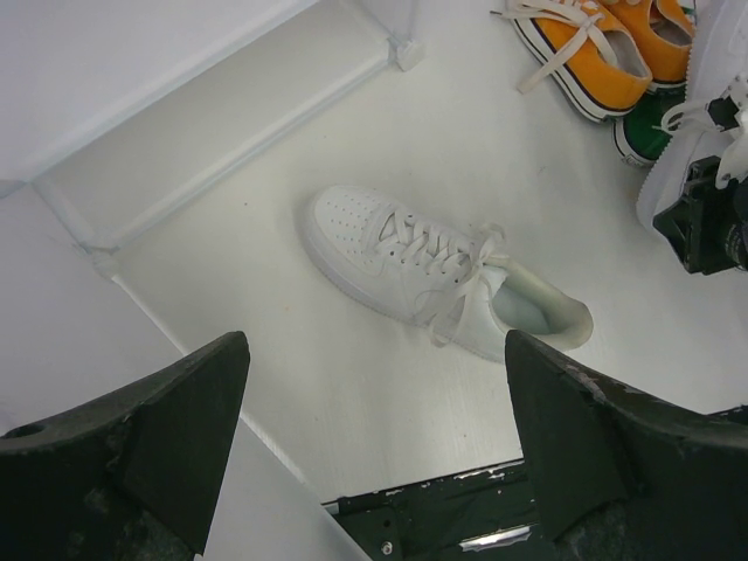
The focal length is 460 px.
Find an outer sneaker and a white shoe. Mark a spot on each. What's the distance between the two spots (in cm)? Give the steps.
Outer sneaker: pixel (414, 269), depth ≈ 41.3 cm
White shoe: pixel (718, 61), depth ≈ 32.6 cm
Offset in the image plane ≈ 26.0 cm
Depth offset = 41.3 - 32.6 = 8.7 cm
Straight-line distance = √(offset in the image plane² + depth offset²) = √(26.0² + 8.7²) = 27.4 cm
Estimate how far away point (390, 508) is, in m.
0.433
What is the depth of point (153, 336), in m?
0.429
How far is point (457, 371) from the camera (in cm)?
47.5
